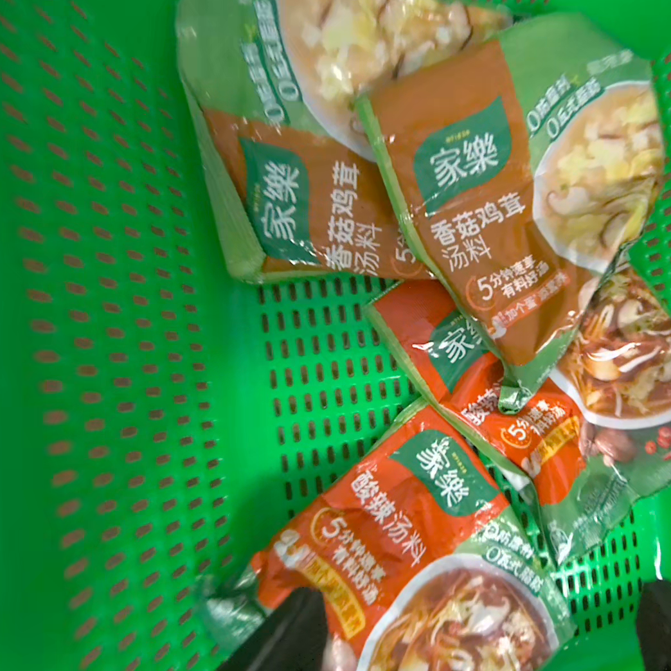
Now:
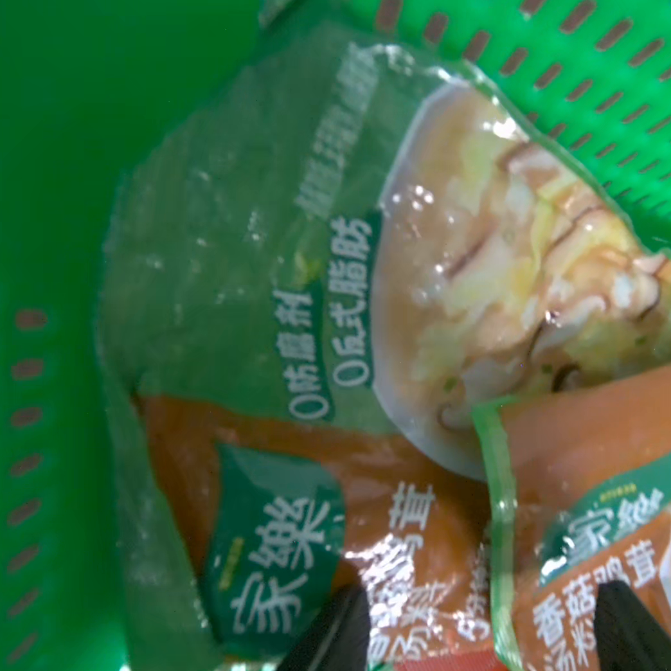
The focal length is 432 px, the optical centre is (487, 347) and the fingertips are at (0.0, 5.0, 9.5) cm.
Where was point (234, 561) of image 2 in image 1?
[257, 196]
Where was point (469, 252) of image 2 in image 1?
[324, 11]
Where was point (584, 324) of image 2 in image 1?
[424, 58]
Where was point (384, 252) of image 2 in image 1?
[281, 16]
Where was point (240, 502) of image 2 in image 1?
[253, 164]
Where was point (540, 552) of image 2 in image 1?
[417, 181]
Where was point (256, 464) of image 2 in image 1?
[257, 144]
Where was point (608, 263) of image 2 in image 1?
[430, 21]
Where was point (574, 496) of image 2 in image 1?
[423, 137]
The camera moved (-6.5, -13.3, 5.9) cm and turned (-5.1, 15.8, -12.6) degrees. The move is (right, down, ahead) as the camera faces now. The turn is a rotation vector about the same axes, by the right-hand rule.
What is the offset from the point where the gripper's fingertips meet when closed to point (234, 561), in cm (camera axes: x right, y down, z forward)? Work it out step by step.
In image 1: (257, 196)
Lens distortion: small
With the camera's turn undone = (257, 196) rotated by (5.1, -15.8, 12.6) degrees = (115, 38)
Parallax in y = 38 - 561 = -523 px
Pixels from centre = 38 - 347 = -309 px
Depth = (focal length * move down - pixels from centre * move ahead) / parallax = (432 * (-13.3) - (-309) * 5.9) / (-523) = (-5745.6 - (-1823.1)) / (-523) = -3922.5 / (-523) = 7.5 cm
Right of the camera: about -4.4 cm
Down from the camera: about 3.5 cm
Offset = (right, down, depth) - fingertips = (-4.4, 3.5, 7.5) - (0.0, 5.0, 9.5) = (-4.4, -1.5, -2.0) cm
Between the fingers? no
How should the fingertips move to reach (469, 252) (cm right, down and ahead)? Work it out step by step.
In image 1: (324, 11)
Lens distortion: small, but non-square pixels can throw off triangulation
Estimated depth: about 8.2 cm
Right of the camera = (x - centre x) * depth / focal length = (469 - 487) * 8.2 / 432 = -0.3 cm
Down from the camera = (y - centre y) * depth / focal length = (252 - 347) * 8.2 / 432 = -1.8 cm
Offset = (right, down, depth) - fingertips = (-0.3, -1.8, 8.2) - (0.0, 5.0, 9.5) = (-0.3, -6.8, -1.3) cm
Between the fingers? no
